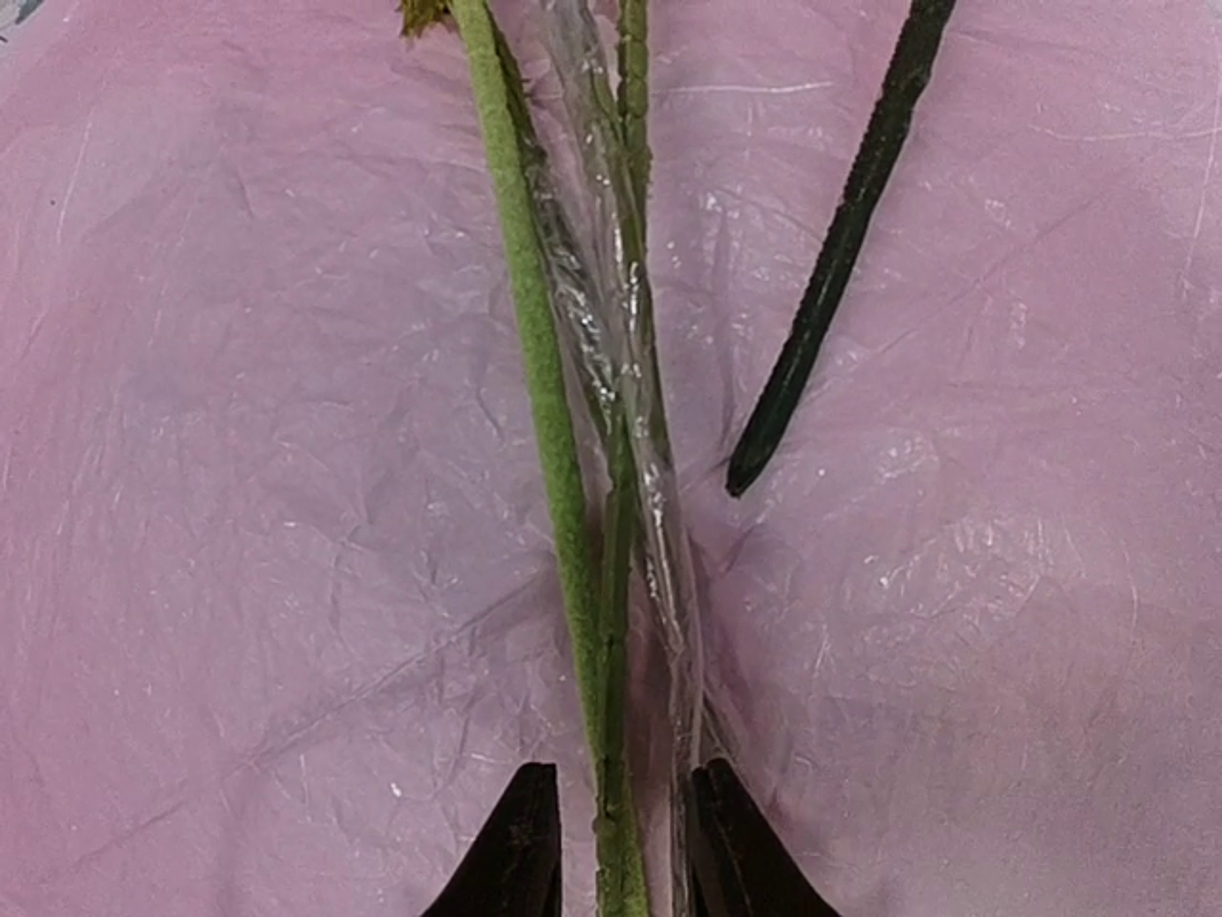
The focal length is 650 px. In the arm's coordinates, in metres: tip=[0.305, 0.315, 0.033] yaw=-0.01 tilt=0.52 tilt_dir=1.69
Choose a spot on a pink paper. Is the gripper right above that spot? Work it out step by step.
Pink paper: pixel (287, 650)
Where the gripper would land: (629, 742)
Offset right in the picture ≈ -0.071 m
Offset up in the picture ≈ 0.015 m
Picture right, in the arm's axes = (cos(yaw), sin(yaw)) = (cos(-0.01), sin(-0.01)) = (1.000, -0.010)
Picture up, in the arm's axes = (-sin(yaw), cos(yaw)) = (0.010, 1.000)
Move = offset right · picture right + offset up · picture up = -0.071 · (1.000, -0.010) + 0.015 · (0.010, 1.000) = (-0.071, 0.016) m
Target = tip + move = (0.305, 0.315) + (-0.071, 0.016) = (0.234, 0.331) m
Distance to move = √((-0.071)² + 0.016²) = 0.073 m
Lined up (within 0.02 m)? 0.073 ≥ 0.02, so no
